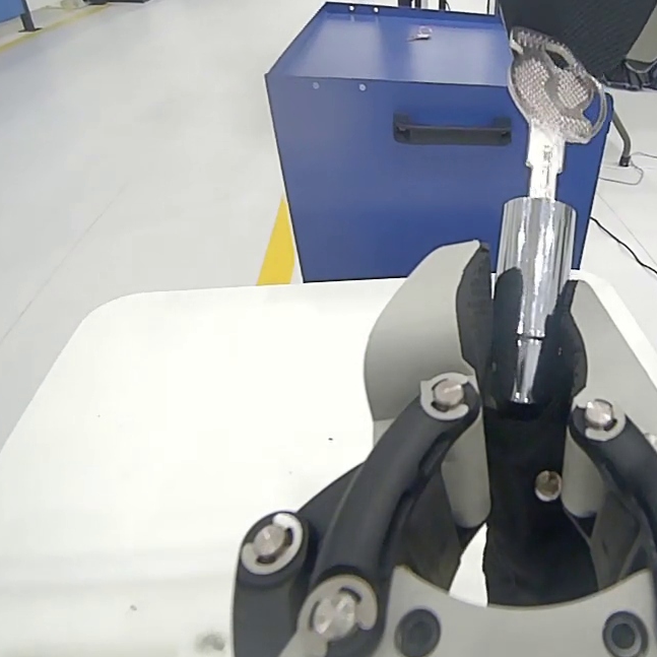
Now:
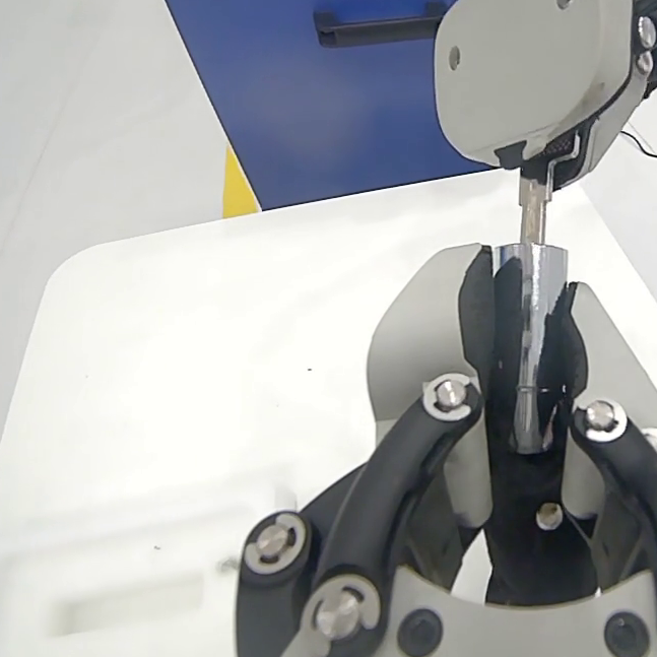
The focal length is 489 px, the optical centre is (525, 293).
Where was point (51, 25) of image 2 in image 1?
[133, 116]
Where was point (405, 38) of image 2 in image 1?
[472, 143]
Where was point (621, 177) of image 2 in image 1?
[644, 307]
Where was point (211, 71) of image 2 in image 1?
[291, 151]
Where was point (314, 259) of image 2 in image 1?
[351, 332]
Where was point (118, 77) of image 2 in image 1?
[184, 167]
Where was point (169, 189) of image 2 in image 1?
[207, 269]
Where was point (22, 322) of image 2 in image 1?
[30, 375]
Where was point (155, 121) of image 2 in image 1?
[209, 208]
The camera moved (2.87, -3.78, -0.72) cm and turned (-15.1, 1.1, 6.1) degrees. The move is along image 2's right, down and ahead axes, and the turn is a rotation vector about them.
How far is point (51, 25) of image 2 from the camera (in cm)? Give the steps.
Match in image 1: (133, 116)
Lens distortion: too large to triangulate
Depth ~ 209.0 cm
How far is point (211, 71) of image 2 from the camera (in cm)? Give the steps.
Match in image 1: (291, 151)
Lens distortion: too large to triangulate
Depth ~ 50.9 cm
